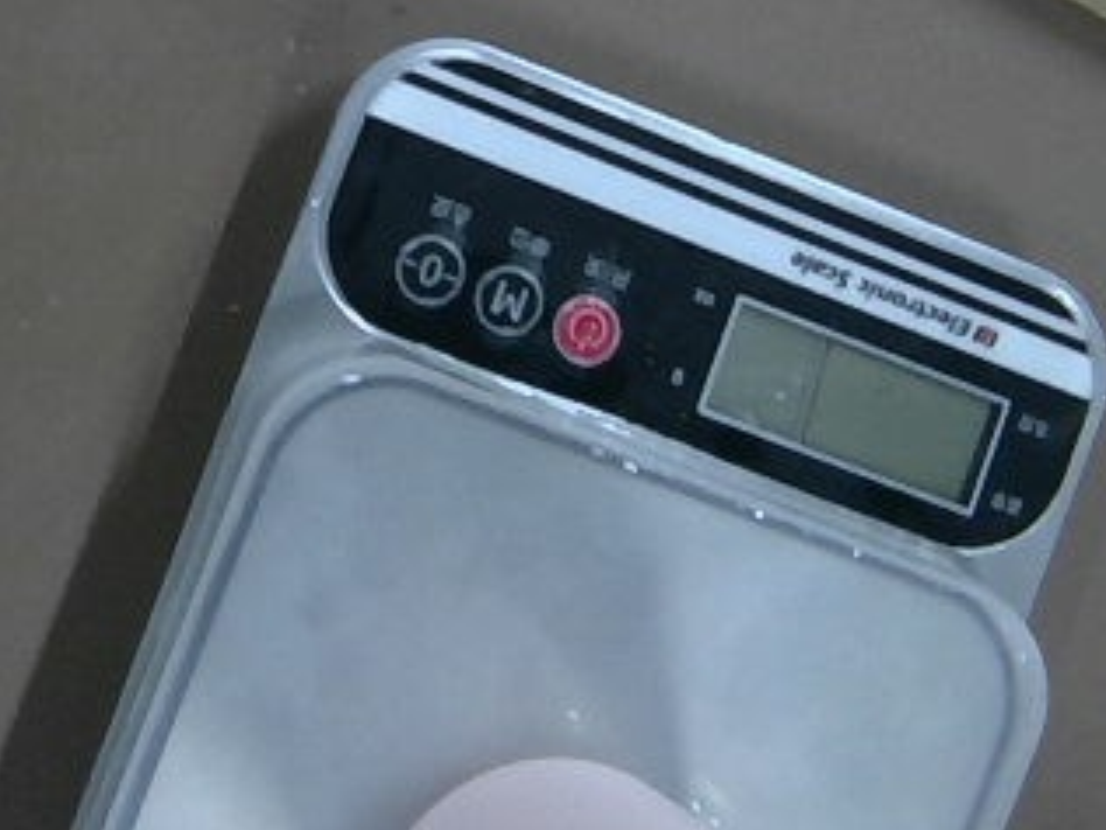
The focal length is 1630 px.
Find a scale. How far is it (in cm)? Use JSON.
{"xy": [645, 453], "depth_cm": 26.7}
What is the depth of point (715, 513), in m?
0.266
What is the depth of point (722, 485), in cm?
26.8
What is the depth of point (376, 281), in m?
0.272
